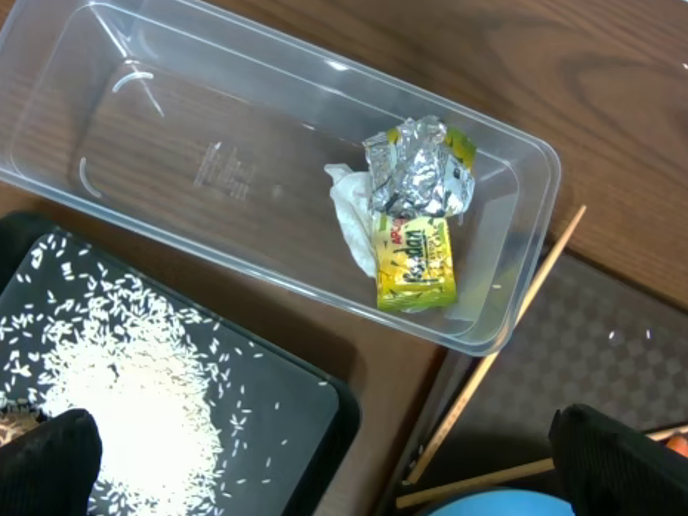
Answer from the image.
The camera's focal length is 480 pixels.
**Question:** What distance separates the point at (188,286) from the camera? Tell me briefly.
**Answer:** Relative to the camera, the point at (188,286) sits at a depth of 13.6 inches.

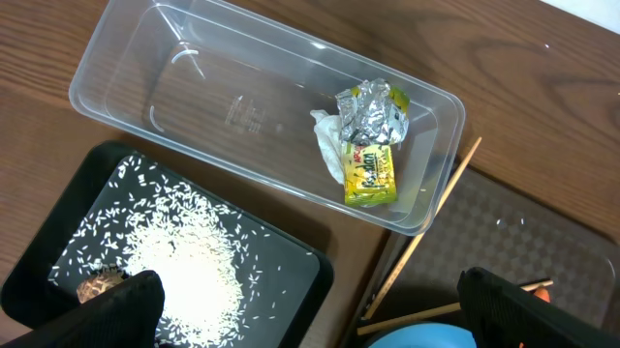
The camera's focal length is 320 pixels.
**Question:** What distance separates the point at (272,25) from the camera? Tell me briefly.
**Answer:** Relative to the camera, the point at (272,25) sits at a depth of 10.7 inches.

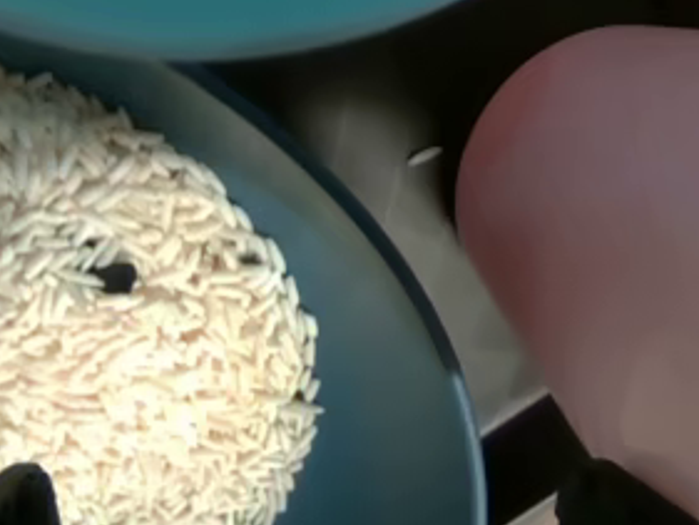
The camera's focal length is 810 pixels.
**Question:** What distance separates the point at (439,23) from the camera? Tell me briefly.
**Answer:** Relative to the camera, the point at (439,23) sits at a depth of 5.4 inches.

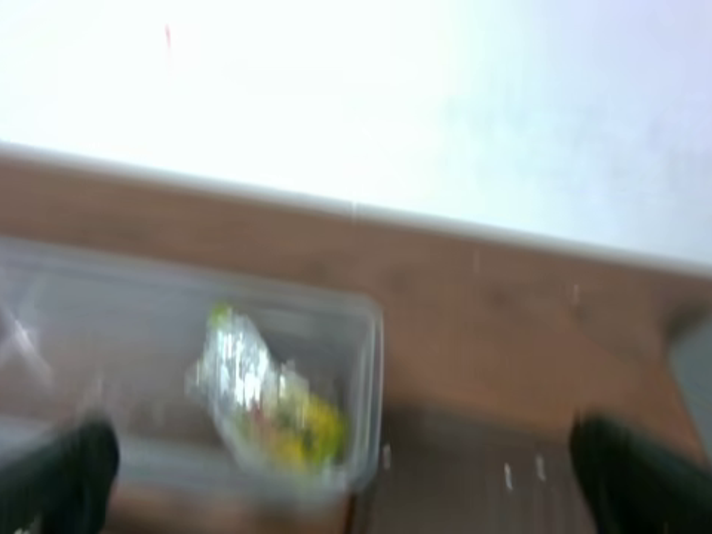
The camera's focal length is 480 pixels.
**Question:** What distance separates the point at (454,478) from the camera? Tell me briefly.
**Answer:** Relative to the camera, the point at (454,478) sits at a depth of 14.8 inches.

